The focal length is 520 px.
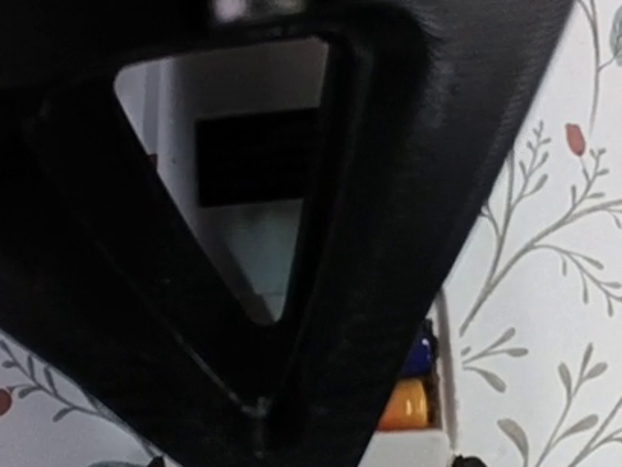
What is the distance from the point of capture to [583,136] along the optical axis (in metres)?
0.113

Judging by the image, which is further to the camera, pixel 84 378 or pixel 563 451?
pixel 563 451

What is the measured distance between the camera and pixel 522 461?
0.322 feet

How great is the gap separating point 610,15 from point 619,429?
10.9 cm

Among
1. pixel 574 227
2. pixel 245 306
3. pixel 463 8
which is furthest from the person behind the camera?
pixel 574 227

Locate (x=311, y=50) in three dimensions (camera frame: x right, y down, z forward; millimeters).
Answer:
(0, -35, 96)

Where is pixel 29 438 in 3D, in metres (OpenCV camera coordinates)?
(-0.063, 0.047, 0.099)

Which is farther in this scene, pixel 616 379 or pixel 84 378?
pixel 616 379

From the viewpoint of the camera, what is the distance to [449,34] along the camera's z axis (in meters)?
0.027

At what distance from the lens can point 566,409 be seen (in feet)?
0.329

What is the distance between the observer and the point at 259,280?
88 mm

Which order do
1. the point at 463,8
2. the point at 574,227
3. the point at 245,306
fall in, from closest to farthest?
the point at 463,8 → the point at 245,306 → the point at 574,227

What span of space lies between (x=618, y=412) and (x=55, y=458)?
4.99 inches

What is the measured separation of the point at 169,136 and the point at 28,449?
7.7 centimetres

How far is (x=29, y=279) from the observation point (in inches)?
1.45

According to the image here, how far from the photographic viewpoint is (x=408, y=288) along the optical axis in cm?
4.2

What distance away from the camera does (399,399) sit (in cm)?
9.0

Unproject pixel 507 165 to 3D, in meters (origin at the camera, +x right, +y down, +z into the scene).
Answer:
(0.045, -0.015, 0.111)

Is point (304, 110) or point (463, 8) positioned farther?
point (304, 110)

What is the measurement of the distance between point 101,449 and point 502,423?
86 mm

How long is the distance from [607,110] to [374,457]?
0.325 feet

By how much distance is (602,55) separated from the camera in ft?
0.385

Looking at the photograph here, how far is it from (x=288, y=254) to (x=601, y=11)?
0.112 metres
